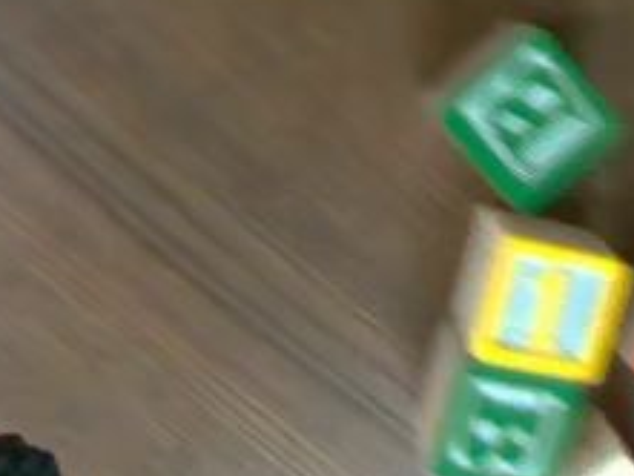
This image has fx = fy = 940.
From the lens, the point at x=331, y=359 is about 24.7 centimetres away.
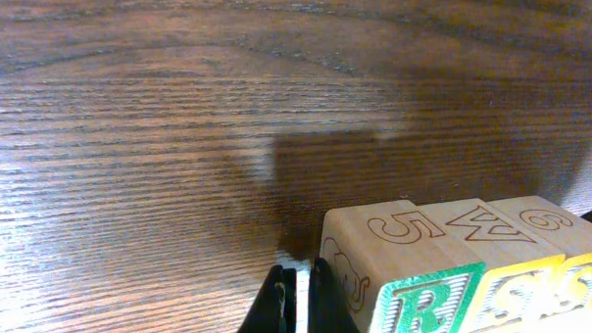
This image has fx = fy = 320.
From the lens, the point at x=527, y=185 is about 12.1 centimetres away.
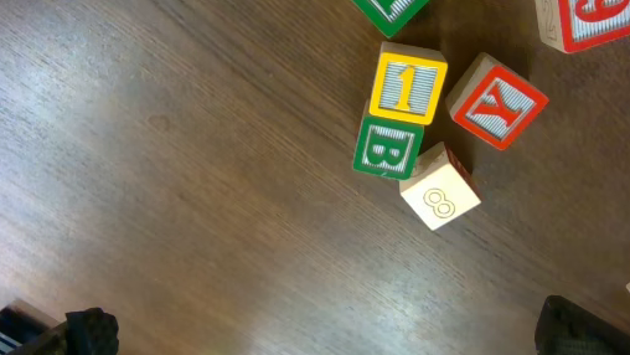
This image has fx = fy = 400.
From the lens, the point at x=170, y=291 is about 31.7 centimetres away.
